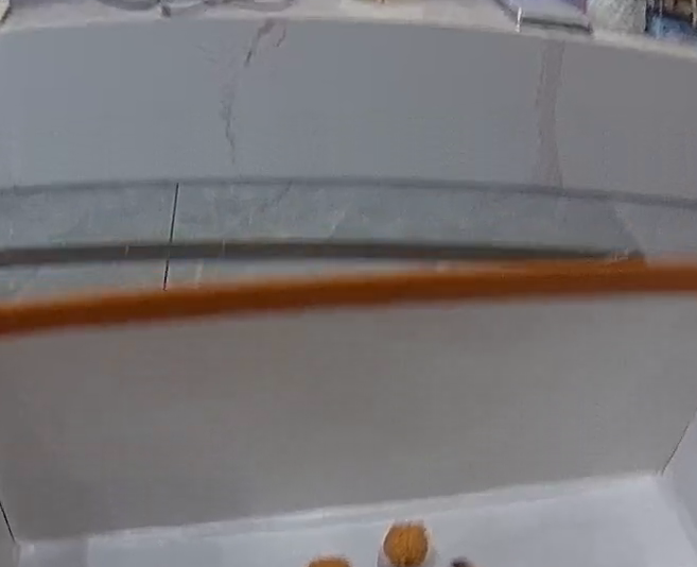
Guess how far the spot at x=285, y=562 is from the lens. Reply in plain English. Around 267 mm.
What depth would a depth sensor at the camera report for the spot at x=384, y=451? Reply in plain English. I'd estimate 270 mm.
Which has more distance from the camera: the spot at x=644, y=414 or the spot at x=330, y=43? Reply in plain English. The spot at x=330, y=43 is further.
Tell me how far into the scene the spot at x=260, y=186 sits, measured from the camera. Reply in plain English. 1306 mm or so.
quick check: the spot at x=0, y=511 or the spot at x=180, y=187 closer to cam? Reply in plain English. The spot at x=0, y=511, I think.
